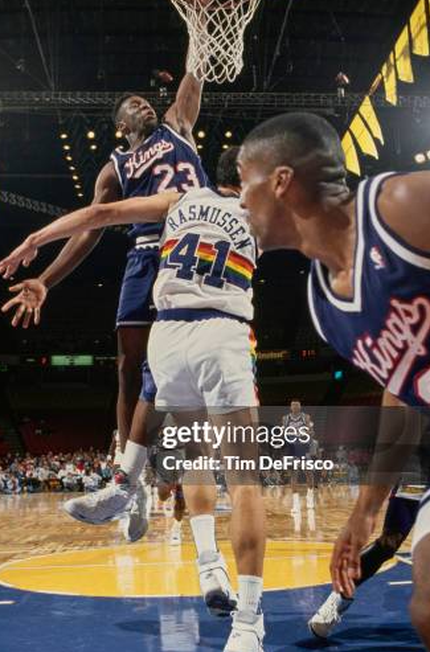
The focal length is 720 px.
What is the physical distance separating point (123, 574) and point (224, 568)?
338 cm

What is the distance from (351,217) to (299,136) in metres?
0.30

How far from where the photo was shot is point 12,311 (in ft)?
95.3

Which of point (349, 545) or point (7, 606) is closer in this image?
point (349, 545)

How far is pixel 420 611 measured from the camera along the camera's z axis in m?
1.77

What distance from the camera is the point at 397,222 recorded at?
1844 millimetres

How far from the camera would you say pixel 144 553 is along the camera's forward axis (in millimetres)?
7958

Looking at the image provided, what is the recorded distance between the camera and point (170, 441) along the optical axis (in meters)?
7.63

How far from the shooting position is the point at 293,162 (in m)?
2.13

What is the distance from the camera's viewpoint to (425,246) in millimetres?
1805

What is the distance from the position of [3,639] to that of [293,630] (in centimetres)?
174

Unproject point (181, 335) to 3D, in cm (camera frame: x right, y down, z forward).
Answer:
(-16, 5, 356)

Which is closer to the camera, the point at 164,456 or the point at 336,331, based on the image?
the point at 336,331

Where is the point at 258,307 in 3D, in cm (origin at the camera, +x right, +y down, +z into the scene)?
(182, -78, 3022)

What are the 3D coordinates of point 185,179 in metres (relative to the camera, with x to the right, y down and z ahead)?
(-0.17, -0.85, 4.16)

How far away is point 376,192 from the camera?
1.93 meters

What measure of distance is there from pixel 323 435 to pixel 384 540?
22246 mm

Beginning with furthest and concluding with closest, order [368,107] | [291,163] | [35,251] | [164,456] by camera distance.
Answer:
[368,107]
[164,456]
[35,251]
[291,163]

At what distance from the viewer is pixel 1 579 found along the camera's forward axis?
6.32 meters

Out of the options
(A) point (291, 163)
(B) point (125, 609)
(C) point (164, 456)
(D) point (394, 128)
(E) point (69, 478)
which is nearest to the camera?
(A) point (291, 163)

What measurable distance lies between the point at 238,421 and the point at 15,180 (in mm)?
19175

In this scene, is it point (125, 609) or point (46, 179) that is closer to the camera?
point (125, 609)

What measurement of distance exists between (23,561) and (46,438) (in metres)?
22.3
